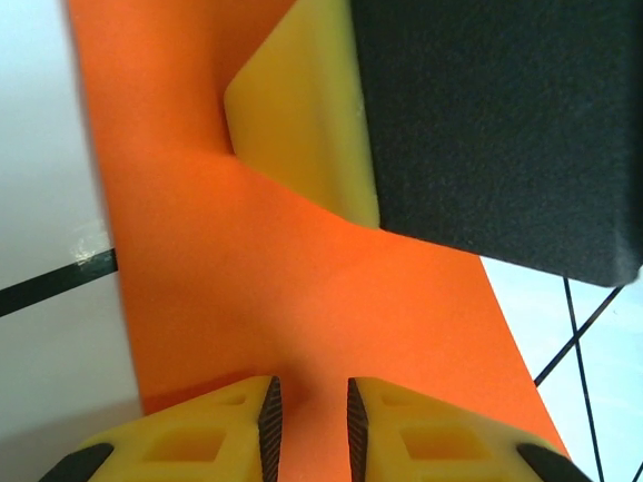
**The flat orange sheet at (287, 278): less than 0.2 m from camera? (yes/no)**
yes

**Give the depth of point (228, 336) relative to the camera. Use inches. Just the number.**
3.5

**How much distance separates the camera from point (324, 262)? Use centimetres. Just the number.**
10.5

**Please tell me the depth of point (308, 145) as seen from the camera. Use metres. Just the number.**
0.067

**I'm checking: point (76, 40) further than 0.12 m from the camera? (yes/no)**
no

